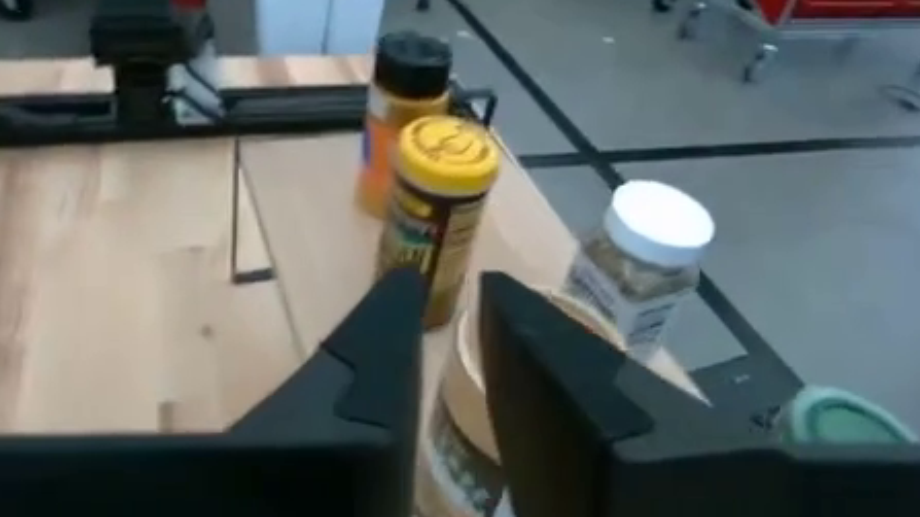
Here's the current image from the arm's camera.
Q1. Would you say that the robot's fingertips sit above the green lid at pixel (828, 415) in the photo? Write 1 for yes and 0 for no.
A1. 1.

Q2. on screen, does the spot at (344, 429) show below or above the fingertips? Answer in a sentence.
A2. The spot at (344, 429) appears below the fingertips in the 2D image.

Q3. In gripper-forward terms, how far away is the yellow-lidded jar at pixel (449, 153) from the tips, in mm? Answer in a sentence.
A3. For the fingertips to be even with the yellow-lidded jar at pixel (449, 153), the arm must advance 195 millimetres.

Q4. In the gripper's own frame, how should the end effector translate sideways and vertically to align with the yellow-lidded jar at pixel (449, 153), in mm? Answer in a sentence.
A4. The sideways and vertical offset from the gripper's axis to the yellow-lidded jar at pixel (449, 153) is 16 millimetres right and 39 millimetres down.

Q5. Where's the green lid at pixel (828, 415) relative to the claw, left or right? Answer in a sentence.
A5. In the photo, the green lid at pixel (828, 415) is found to the right of the gripper.

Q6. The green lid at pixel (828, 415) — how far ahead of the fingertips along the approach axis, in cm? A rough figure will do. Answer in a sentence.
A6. The gripper's remaining advance to be level with the green lid at pixel (828, 415) is 8 centimetres.

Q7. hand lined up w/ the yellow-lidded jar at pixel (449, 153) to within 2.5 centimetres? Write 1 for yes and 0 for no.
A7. 0

